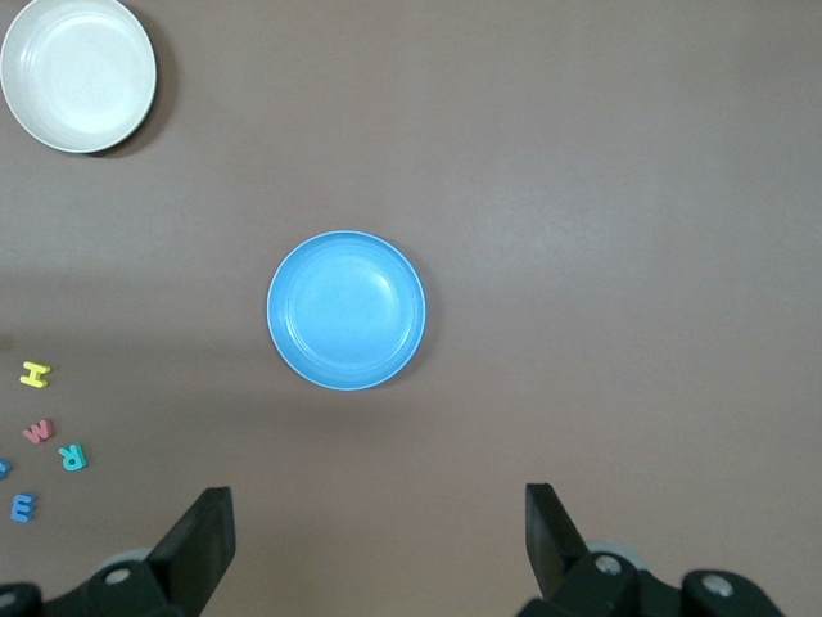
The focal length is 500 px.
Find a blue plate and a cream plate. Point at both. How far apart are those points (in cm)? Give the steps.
Blue plate: at (347, 298), depth ≈ 63.4 cm
Cream plate: at (78, 67), depth ≈ 63.0 cm
Offset in the image plane ≈ 45.4 cm
Depth offset = 63.4 - 63.0 = 0.4 cm
Straight-line distance = √(offset in the image plane² + depth offset²) = √(45.4² + 0.4²) = 45.4 cm
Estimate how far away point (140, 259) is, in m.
0.65
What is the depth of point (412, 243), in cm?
62.9
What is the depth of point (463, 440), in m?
0.64
